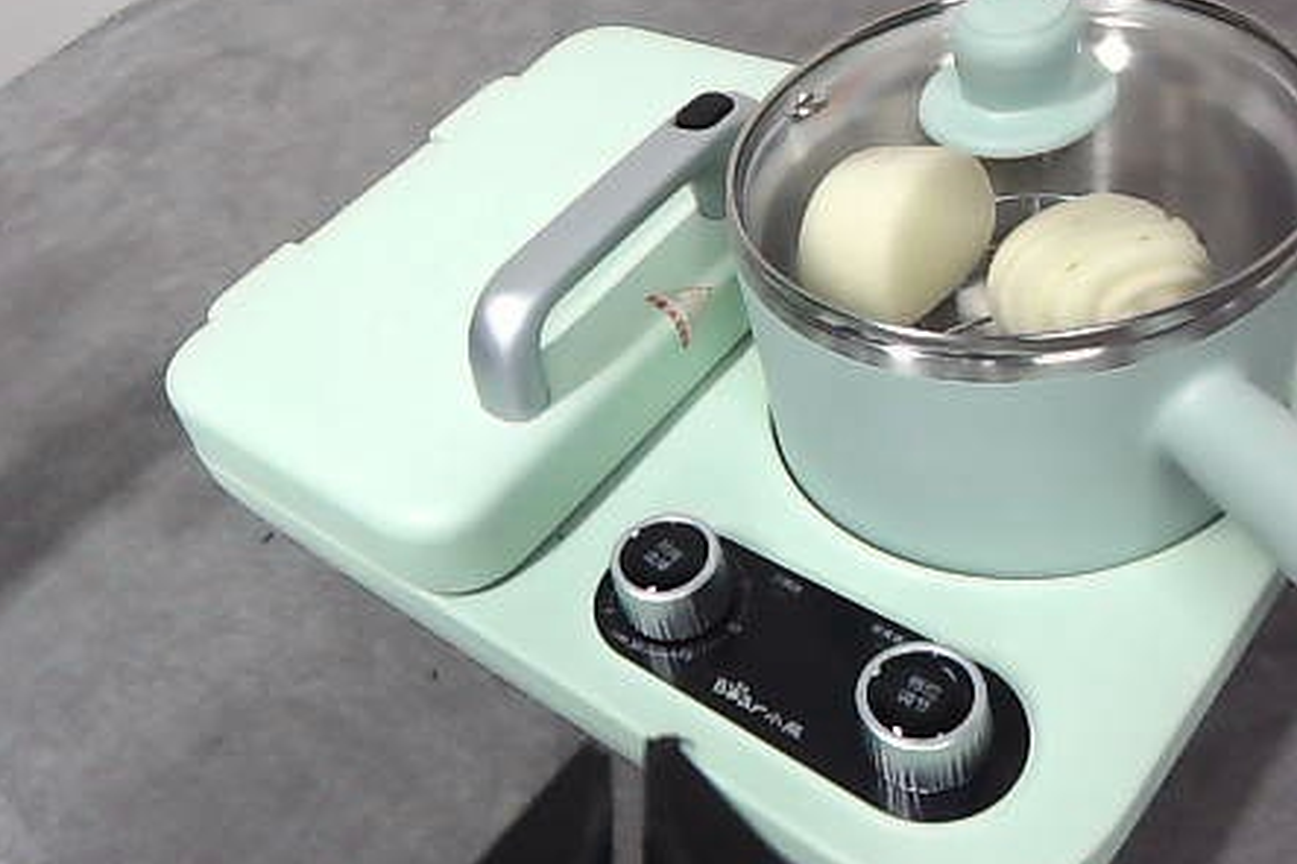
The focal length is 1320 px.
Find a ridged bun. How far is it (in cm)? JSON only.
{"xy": [1096, 265], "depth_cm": 35.5}
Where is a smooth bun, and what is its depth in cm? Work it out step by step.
Pixel: (891, 229)
Edge pixels: (807, 208), (986, 253)
Size in the image = √((986 − 807)² + (253 − 208)²) = 185 px
True size ≈ 5.6 cm
Distance from the camera = focal length × true size ÷ size in the image = 1320 × 5.6 ÷ 185 = 40.0 cm
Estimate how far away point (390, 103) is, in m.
0.740
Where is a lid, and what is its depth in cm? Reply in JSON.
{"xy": [1040, 124], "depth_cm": 33.5}
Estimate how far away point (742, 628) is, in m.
0.377
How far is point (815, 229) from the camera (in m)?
0.389
